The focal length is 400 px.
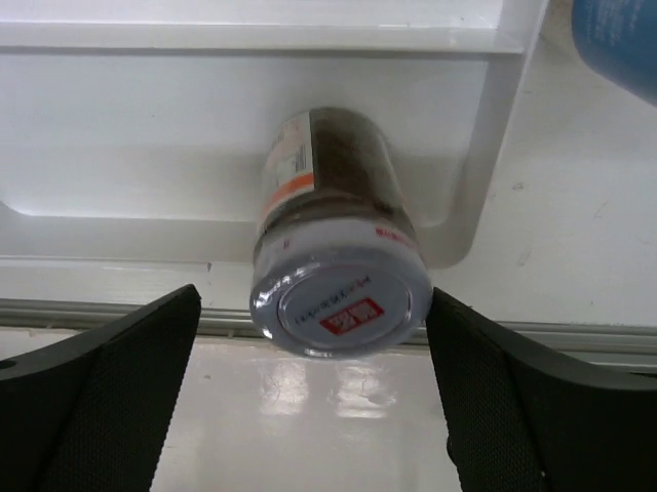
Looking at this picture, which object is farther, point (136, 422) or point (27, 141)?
point (27, 141)

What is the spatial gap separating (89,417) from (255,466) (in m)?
0.410

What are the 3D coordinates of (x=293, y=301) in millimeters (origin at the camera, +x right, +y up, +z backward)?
(-10, -15, -118)

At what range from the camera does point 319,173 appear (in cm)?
13.3

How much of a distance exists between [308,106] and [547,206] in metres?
0.141

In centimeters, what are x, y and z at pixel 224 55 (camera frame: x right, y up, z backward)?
(-4.6, 8.6, -17.4)

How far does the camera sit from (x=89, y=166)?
0.213 meters

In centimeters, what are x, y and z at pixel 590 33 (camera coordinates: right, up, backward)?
(7.9, 6.6, -12.0)

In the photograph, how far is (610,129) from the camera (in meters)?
0.191

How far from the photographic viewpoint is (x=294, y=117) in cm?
18.4

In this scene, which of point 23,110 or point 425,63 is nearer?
point 425,63

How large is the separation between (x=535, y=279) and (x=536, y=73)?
0.130 metres

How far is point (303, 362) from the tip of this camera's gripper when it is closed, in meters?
0.180

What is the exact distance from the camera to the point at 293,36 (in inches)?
6.62

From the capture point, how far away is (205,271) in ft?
0.677

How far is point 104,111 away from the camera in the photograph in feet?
0.631

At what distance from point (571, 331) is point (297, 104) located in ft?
0.808

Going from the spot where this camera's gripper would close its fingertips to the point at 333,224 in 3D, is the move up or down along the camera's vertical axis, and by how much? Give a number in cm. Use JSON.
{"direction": "up", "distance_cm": 2.4}

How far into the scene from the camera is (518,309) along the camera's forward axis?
0.271 metres

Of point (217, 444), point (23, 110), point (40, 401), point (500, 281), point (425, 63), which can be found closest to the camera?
point (40, 401)

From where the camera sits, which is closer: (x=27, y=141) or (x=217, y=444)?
(x=27, y=141)

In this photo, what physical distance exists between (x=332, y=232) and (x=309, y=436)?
0.330 meters

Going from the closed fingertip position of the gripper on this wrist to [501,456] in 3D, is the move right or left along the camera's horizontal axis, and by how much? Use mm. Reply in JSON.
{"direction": "right", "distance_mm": 43}

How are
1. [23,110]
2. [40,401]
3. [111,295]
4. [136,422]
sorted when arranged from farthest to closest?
1. [111,295]
2. [23,110]
3. [136,422]
4. [40,401]

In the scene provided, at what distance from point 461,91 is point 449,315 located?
11.1 cm

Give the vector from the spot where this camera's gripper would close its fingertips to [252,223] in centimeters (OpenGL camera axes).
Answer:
(-3.8, 3.3, -8.2)

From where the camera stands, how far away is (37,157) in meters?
0.210
